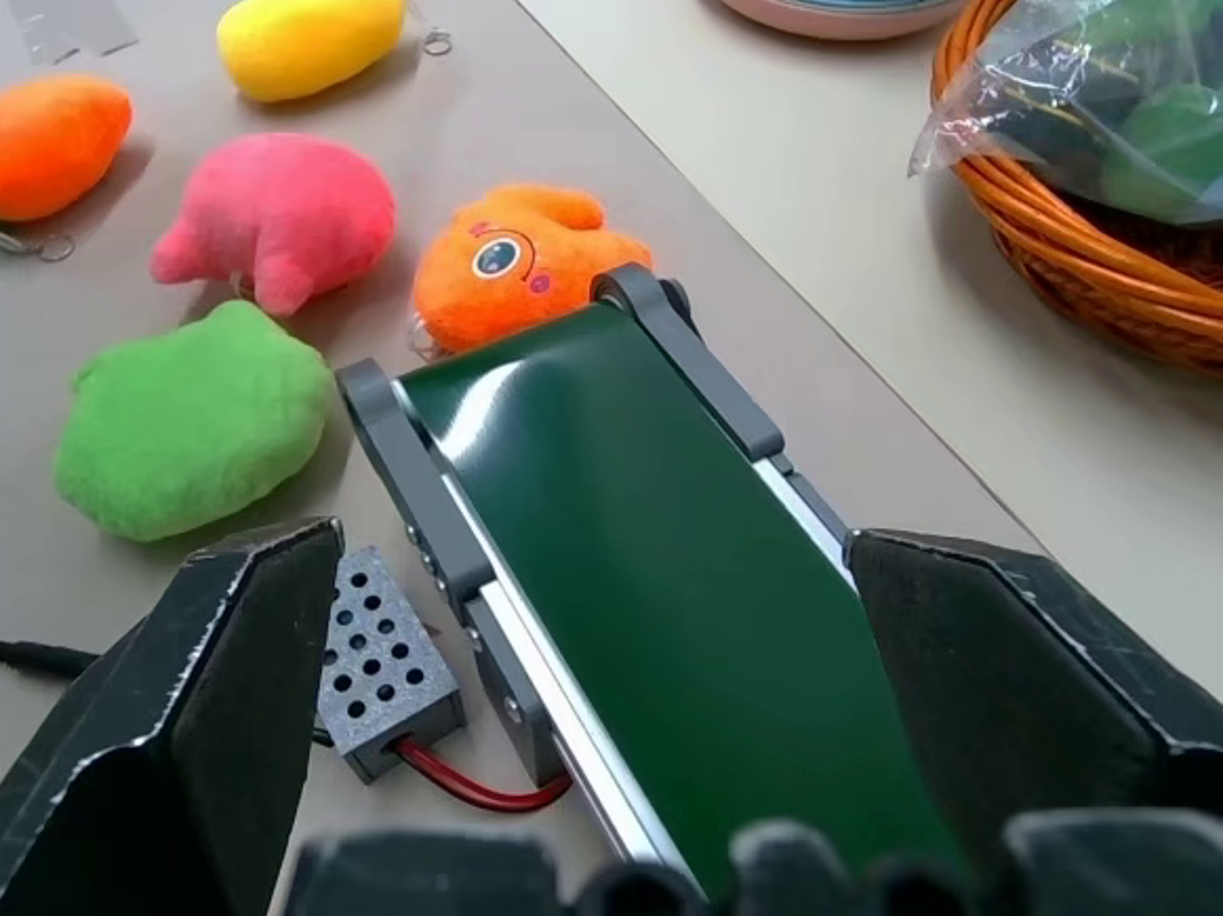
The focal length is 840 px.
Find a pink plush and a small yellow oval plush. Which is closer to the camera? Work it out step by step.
Pink plush: at (278, 215), depth ≈ 32.9 cm
Small yellow oval plush: at (308, 43), depth ≈ 42.7 cm
Compare the depths: 32.9 < 42.7
Closer: pink plush
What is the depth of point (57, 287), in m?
0.38
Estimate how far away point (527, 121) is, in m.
0.45
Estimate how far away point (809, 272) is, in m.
0.38
